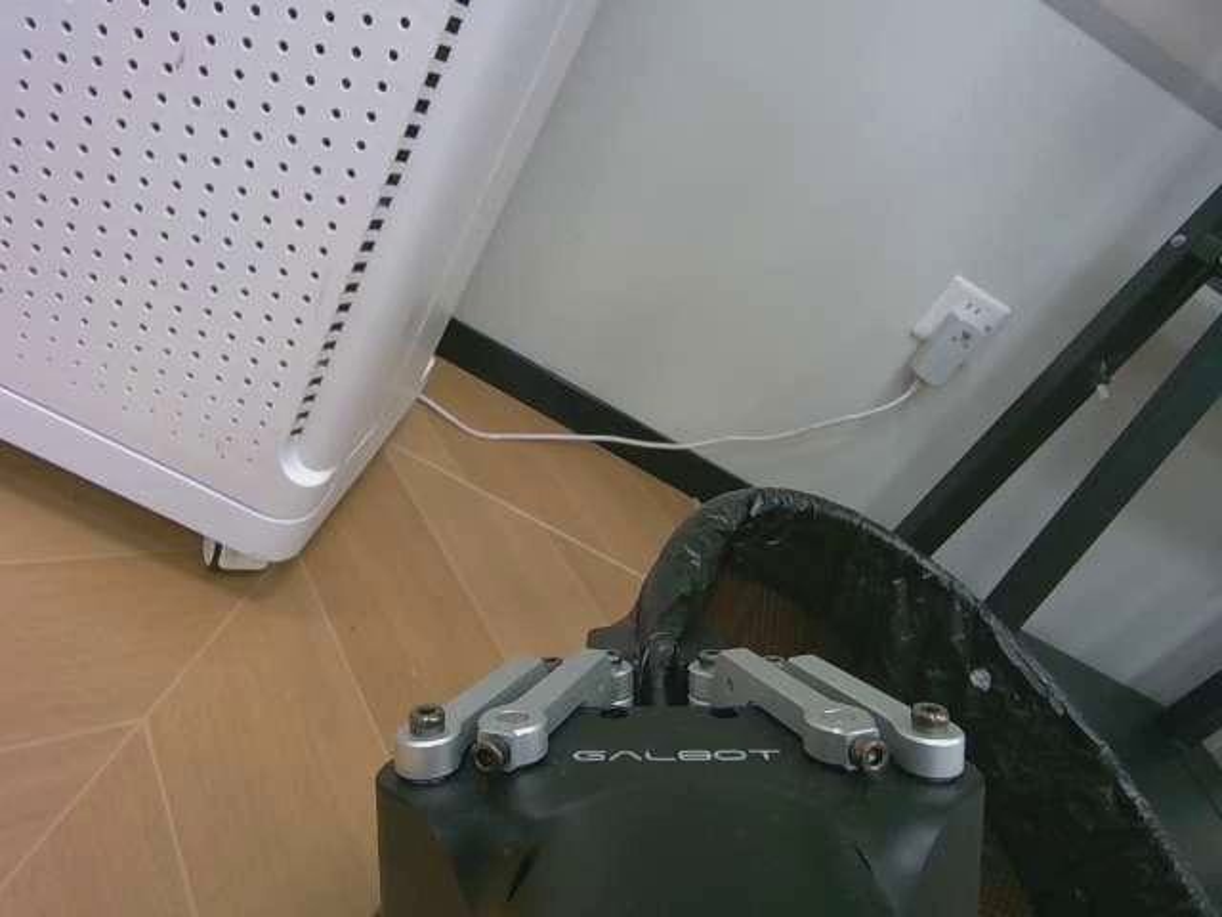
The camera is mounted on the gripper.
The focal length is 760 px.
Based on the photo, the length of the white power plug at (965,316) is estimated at twelve centimetres.
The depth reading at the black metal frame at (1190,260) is seventy-three centimetres.
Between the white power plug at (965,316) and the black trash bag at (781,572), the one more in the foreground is the black trash bag.
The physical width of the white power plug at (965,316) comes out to seven centimetres.
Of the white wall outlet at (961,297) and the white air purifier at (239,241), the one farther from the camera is the white wall outlet.
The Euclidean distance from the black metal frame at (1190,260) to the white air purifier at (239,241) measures eighty-four centimetres.
